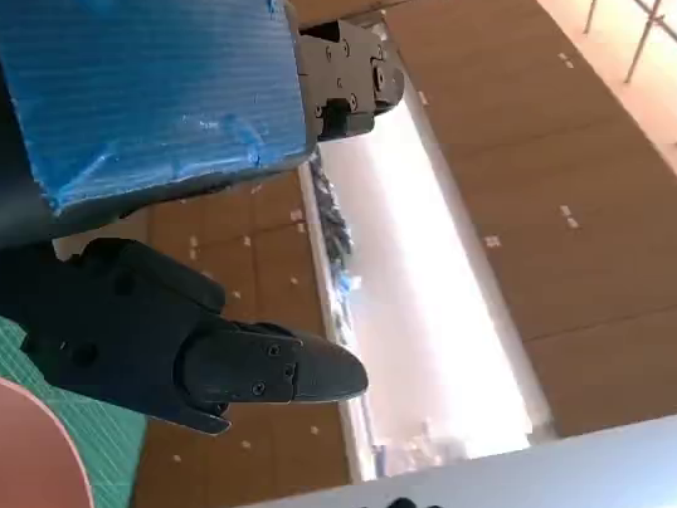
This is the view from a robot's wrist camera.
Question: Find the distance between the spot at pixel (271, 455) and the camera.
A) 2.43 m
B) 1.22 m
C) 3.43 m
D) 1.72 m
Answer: D

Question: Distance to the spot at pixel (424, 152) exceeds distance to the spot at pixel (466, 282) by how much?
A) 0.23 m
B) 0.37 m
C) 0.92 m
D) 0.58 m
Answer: B

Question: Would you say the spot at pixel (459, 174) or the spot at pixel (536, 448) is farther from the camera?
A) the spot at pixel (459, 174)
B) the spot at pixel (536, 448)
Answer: A

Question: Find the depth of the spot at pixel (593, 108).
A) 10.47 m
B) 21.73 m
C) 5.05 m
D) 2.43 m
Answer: D

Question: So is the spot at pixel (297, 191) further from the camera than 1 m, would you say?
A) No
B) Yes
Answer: B

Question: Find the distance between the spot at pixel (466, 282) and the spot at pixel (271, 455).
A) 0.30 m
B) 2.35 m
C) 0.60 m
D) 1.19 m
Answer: D

